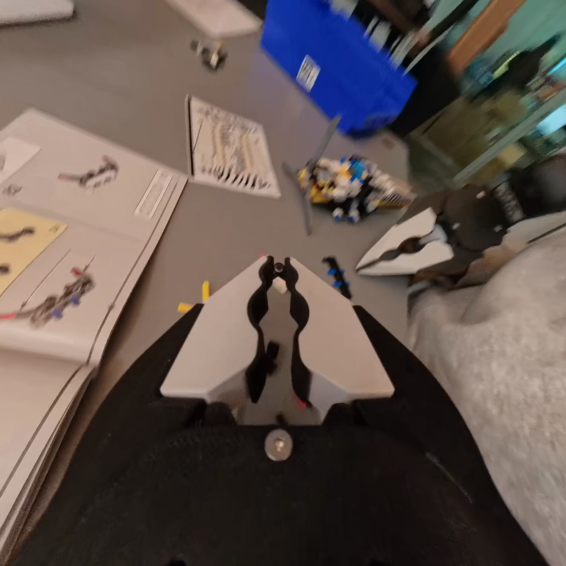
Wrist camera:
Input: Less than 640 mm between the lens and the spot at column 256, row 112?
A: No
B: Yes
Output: B
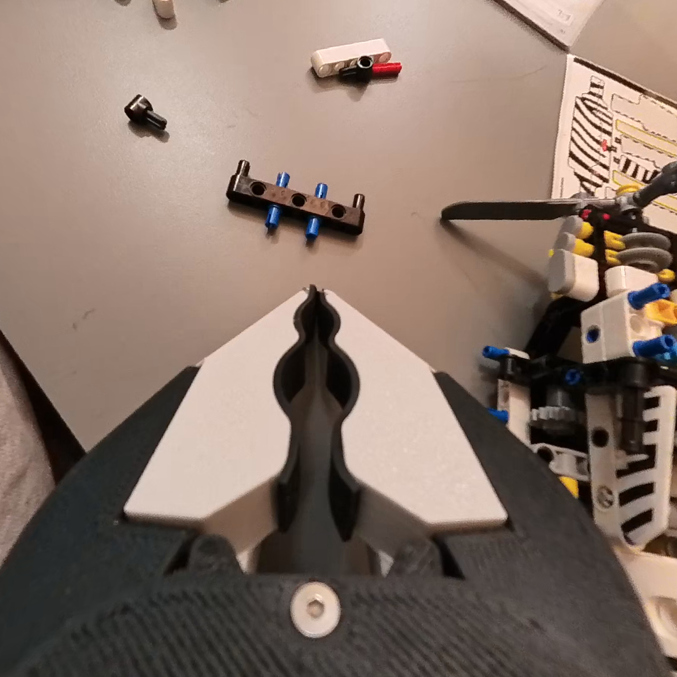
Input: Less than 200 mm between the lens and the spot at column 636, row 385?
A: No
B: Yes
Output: B
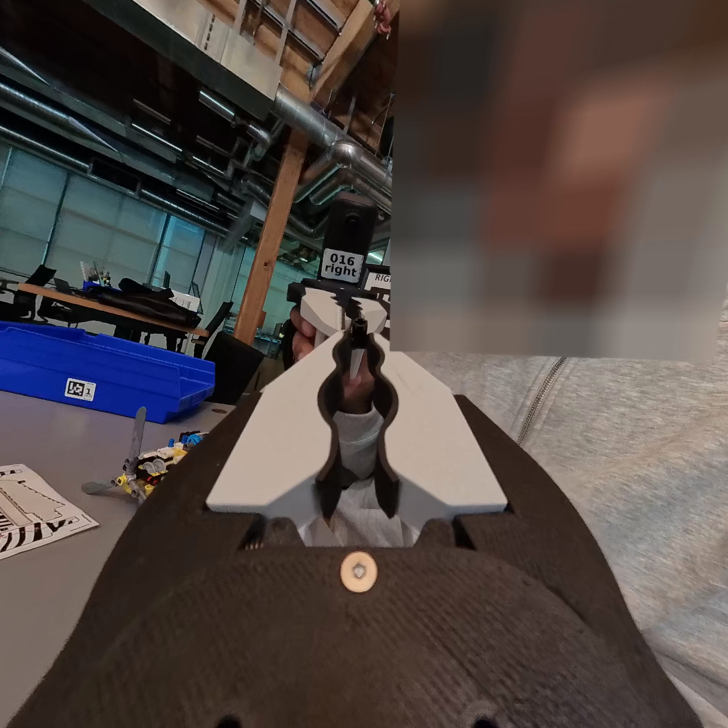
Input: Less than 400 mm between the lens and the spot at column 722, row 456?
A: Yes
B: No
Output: A
